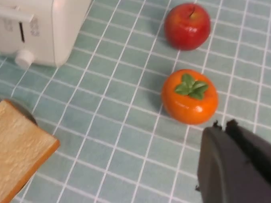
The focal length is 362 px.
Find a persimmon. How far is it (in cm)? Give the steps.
Pixel: (189, 97)
Edge pixels: (163, 86), (216, 108)
Apparent span = √((216 - 163)² + (108 - 86)²) = 57 px
Real span ≈ 8.4 cm
Depth = focal length · real span / apparent span = 362 · 8.4 / 57 = 53.3 cm
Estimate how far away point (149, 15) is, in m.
0.727
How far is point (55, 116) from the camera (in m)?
0.593
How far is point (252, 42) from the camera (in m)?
0.675
